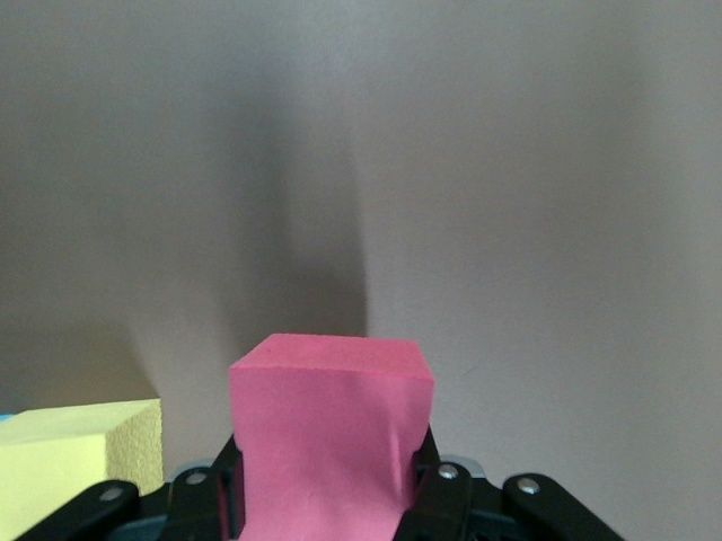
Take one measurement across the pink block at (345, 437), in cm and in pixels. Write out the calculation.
Real size ≈ 5.6 cm
Edges: (235, 437), (423, 437)
Apparent size = 423 - 235 = 188 px
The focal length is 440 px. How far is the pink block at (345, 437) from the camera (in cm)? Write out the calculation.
Depth = focal length · real size / apparent size = 440 · 5.6 / 188 = 13.1 cm
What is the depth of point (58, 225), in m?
0.223
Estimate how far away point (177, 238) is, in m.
0.230
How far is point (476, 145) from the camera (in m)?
0.255
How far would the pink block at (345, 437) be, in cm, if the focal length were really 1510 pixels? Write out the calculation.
Depth = focal length · real size / apparent size = 1510 · 5.6 / 188 = 45.0 cm
